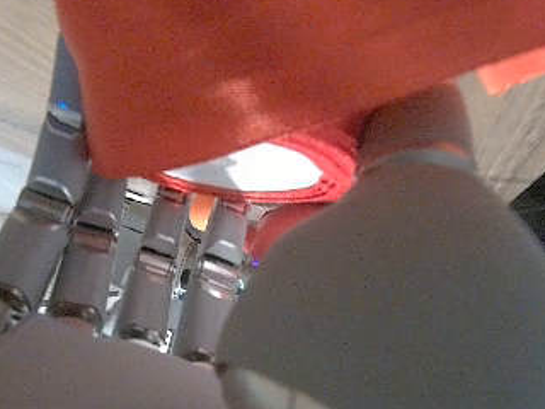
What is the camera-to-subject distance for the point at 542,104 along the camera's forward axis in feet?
0.51

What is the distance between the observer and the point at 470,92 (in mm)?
154

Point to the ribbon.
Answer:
(372, 19)

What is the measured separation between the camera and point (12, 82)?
0.793 feet

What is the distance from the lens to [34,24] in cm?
15.8
